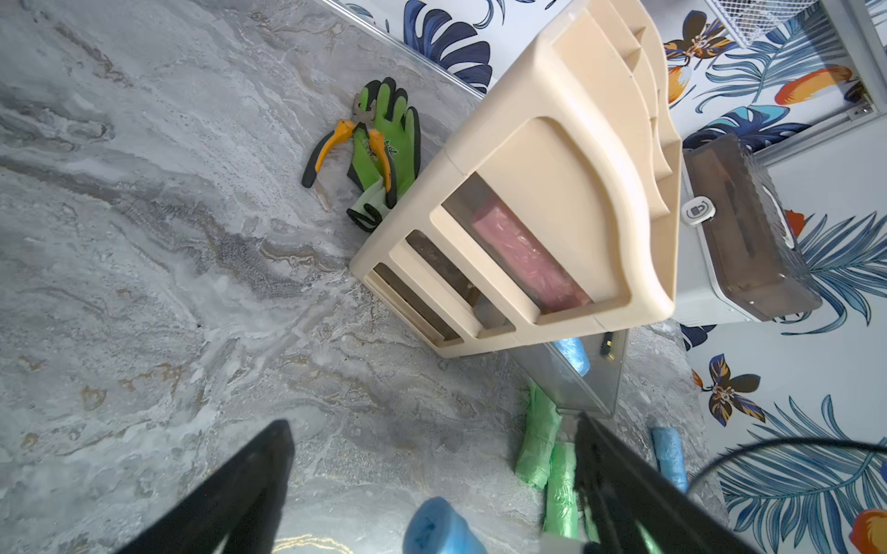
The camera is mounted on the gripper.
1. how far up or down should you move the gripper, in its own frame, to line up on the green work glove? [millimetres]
The green work glove is 55 millimetres up.
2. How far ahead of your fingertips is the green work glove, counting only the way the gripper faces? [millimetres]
About 415 millimetres along the axis.
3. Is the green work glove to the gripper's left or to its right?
Left, that's it.
